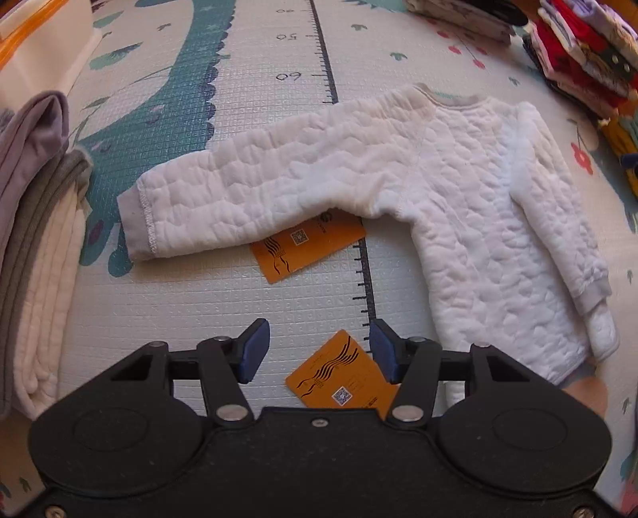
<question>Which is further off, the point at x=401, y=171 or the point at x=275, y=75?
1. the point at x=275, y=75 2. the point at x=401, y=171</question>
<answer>1</answer>
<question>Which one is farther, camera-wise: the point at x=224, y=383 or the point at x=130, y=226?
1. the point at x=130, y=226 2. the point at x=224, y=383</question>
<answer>1</answer>
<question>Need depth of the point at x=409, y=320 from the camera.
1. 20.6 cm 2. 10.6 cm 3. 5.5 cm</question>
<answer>1</answer>
